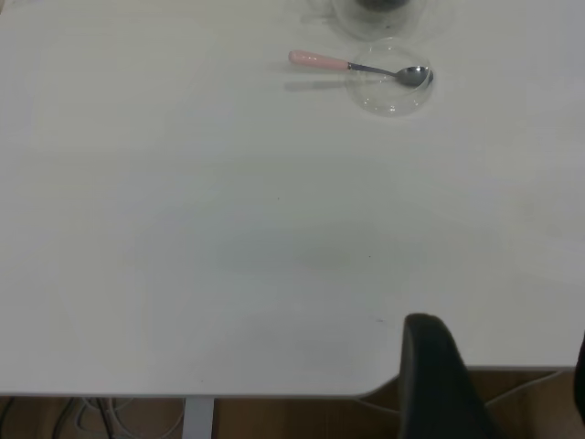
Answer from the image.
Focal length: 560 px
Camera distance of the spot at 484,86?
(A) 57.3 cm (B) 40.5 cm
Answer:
A
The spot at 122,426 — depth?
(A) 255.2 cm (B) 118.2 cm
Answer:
B
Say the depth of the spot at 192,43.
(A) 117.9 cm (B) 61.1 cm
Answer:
B
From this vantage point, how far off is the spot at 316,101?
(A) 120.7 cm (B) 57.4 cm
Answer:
B
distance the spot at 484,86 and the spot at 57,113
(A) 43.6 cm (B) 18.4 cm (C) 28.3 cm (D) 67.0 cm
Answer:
A
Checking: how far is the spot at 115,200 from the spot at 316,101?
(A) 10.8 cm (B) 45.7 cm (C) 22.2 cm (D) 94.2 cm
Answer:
C
